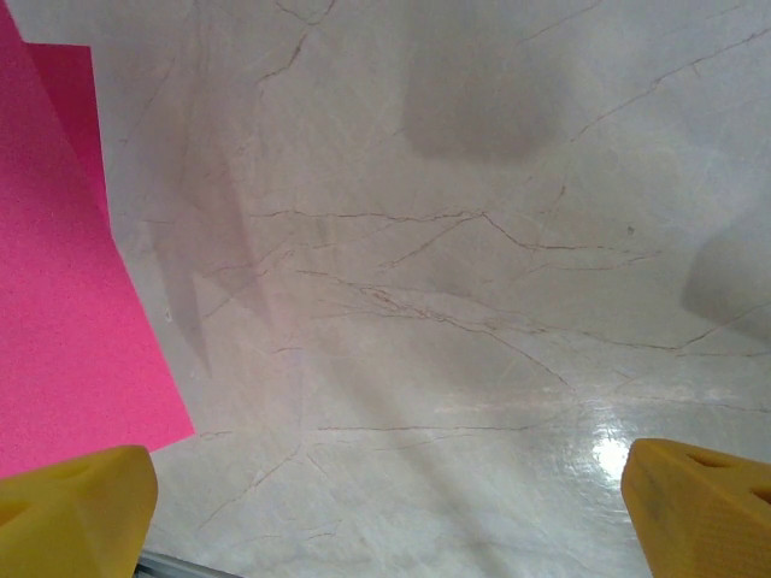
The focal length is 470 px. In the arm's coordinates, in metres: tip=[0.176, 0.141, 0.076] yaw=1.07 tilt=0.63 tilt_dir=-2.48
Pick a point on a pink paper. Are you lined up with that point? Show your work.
Pink paper: pixel (87, 384)
Going straight down, the gripper lands at: (509, 360)
Gap right in the picture ≈ -0.121 m
Gap up in the picture ≈ -0.010 m
Picture right, in the arm's axes = (cos(yaw), sin(yaw)) = (cos(1.07), sin(1.07)) = (0.480, 0.877)
Picture up, in the arm's axes = (-sin(yaw), cos(yaw)) = (-0.877, 0.480)
Move = gap right × picture right + gap up × picture up = -0.121 × (0.480, 0.877) + (-0.010) × (-0.877, 0.480) = (-0.049, -0.111) m
Target = tip + move = (0.176, 0.141) + (-0.049, -0.111) = (0.127, 0.030) m
Distance to move = √((-0.049)² + (-0.111)²) = 0.121 m
Lined up (within 0.02 m)? 0.121 ≥ 0.02, so no
